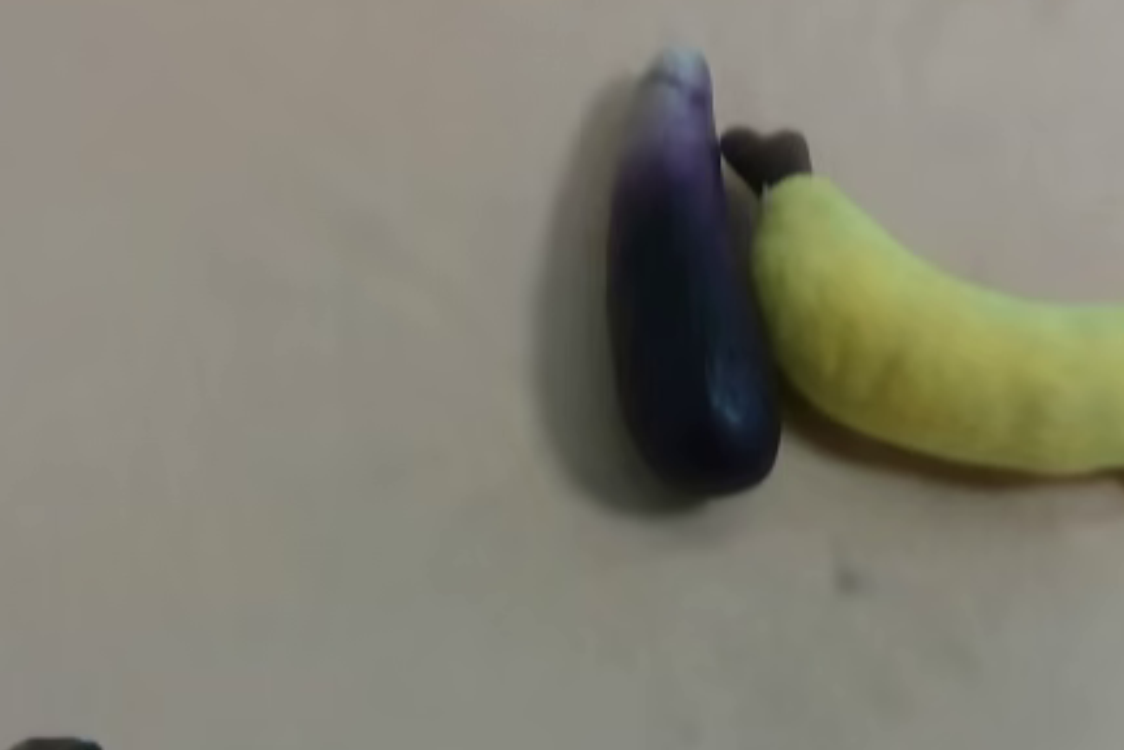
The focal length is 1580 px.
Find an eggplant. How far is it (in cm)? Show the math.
Position in the image: (688, 332)
Edge pixels: (606, 292), (743, 262)
Size in pixels = sqrt((743 - 606)^2 + (292 - 262)^2) = 140 px
True size: about 3.9 cm
Depth = focal length * true size / size in pixels = 1580 * 3.9 / 140 = 44.0 cm
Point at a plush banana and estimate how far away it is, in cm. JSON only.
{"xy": [924, 360], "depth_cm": 42.3}
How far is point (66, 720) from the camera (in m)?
0.395
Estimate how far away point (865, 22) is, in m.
0.535
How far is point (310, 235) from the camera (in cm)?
47.0
